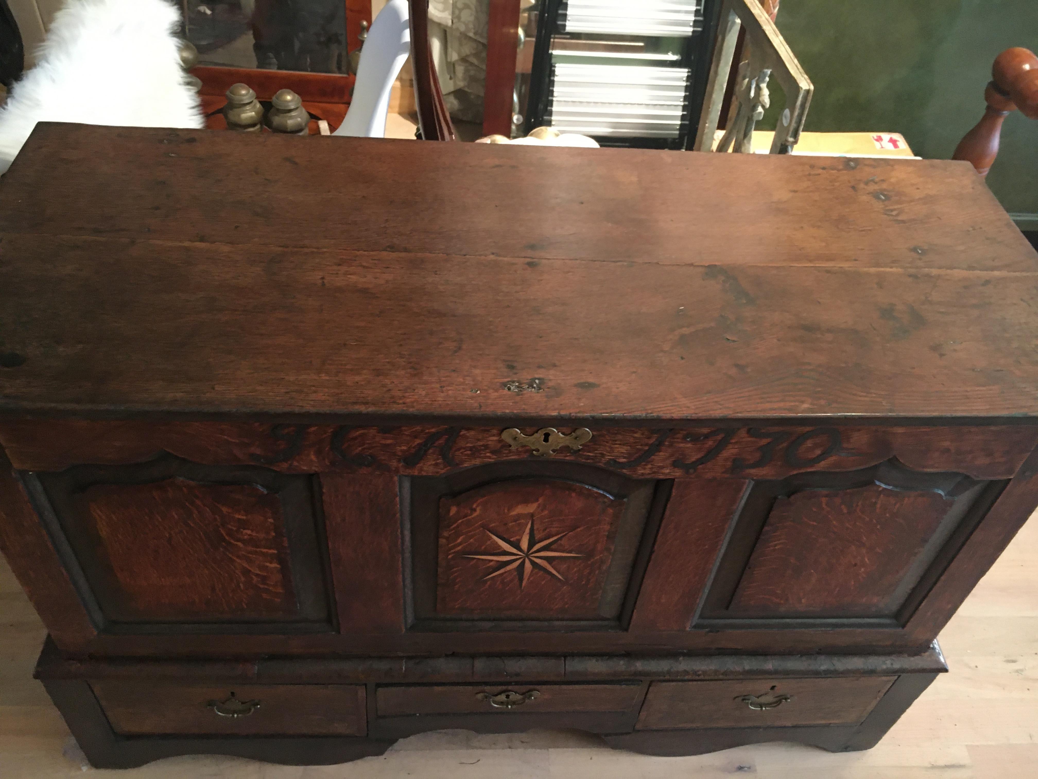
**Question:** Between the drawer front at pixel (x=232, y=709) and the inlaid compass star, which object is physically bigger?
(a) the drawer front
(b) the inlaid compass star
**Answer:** (a)

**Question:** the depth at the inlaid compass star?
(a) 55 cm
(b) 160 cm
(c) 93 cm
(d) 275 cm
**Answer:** (b)

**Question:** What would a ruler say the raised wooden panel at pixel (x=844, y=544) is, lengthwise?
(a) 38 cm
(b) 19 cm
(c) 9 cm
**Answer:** (a)

